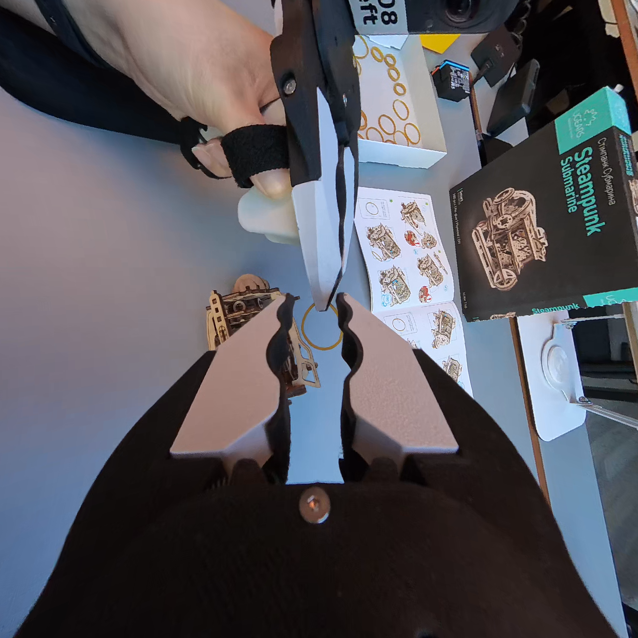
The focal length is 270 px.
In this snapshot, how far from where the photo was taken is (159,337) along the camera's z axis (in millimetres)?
213

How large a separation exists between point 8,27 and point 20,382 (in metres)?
0.238

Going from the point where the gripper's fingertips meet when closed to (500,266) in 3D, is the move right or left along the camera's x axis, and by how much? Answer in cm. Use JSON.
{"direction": "right", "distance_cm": 22.5}

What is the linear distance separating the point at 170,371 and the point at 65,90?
216mm

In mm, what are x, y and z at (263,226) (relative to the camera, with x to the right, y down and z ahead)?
(-31, -52, 149)

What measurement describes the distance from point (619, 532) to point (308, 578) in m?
3.440

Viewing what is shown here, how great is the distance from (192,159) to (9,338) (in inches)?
6.64

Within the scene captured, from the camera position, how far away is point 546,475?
1.362ft

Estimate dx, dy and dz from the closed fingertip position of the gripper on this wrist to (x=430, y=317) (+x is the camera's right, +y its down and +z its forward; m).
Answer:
(0.143, 0.012, 0.188)

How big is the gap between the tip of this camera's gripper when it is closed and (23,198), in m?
0.219

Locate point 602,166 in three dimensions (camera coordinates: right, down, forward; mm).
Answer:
(261, -140, 246)

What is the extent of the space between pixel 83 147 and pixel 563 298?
449mm

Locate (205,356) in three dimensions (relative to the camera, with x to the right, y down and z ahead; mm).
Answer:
(-39, 13, 91)

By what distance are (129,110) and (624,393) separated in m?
2.316

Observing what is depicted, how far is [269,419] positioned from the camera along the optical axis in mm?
70

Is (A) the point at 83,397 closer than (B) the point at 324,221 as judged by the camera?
No

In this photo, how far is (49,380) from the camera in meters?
0.181

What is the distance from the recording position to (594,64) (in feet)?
4.032

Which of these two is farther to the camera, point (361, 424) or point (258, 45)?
point (258, 45)

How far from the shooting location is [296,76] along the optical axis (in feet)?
0.352

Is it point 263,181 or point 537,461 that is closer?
point 263,181

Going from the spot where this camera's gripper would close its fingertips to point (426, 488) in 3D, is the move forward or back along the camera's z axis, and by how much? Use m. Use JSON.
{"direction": "back", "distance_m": 0.100}

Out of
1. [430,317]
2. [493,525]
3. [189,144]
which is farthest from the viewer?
[430,317]

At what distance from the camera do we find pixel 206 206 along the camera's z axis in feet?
0.793

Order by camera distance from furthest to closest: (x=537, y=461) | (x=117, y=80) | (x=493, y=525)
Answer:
1. (x=537, y=461)
2. (x=117, y=80)
3. (x=493, y=525)

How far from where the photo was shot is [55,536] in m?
0.173

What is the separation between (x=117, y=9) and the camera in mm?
128
